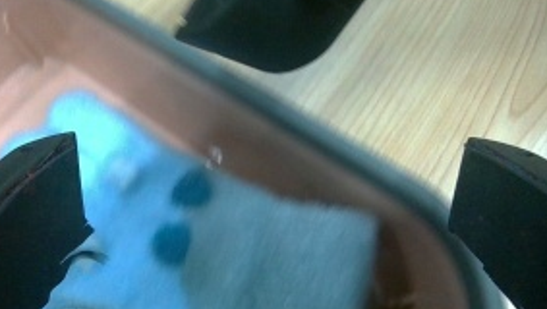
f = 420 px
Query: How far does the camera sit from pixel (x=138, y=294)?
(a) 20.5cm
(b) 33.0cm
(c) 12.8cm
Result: (c) 12.8cm
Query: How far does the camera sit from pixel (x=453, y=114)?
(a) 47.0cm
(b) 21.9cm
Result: (b) 21.9cm
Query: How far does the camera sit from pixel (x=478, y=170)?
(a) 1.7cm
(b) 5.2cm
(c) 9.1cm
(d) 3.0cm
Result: (c) 9.1cm
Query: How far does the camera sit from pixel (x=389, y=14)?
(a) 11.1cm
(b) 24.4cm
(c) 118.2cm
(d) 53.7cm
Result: (b) 24.4cm
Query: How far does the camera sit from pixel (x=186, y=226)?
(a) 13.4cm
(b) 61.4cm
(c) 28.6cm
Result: (a) 13.4cm
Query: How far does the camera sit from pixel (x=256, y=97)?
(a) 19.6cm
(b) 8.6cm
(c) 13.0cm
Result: (c) 13.0cm
